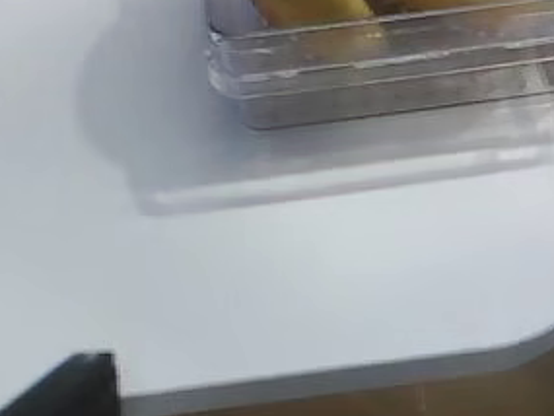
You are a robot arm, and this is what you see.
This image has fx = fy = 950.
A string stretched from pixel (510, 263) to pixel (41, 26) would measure 21.3 cm.
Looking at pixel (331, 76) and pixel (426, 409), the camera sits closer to pixel (331, 76).
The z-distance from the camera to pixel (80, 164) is 35.0 cm.
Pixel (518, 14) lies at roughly 31.2 cm from the camera.
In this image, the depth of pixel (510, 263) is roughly 31.2 cm.
